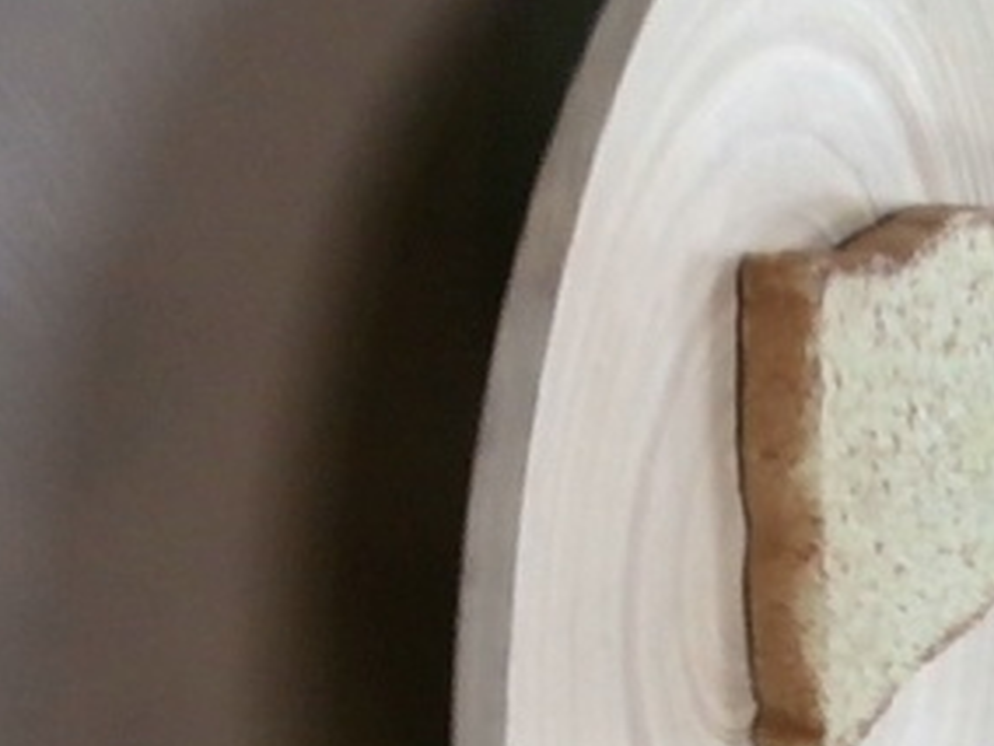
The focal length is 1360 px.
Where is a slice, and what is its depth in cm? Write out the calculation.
Position in the image: (901, 355)
Endpoints: (906, 211), (906, 677)
Size in pixels = 677 − 211 = 466 px
Real size ≈ 11.4 cm
Depth = focal length × real size / size in pixels = 1360 × 11.4 / 466 = 33.3 cm
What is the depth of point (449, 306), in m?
0.226
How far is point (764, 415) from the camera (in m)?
0.288
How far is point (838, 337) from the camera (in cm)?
28.8
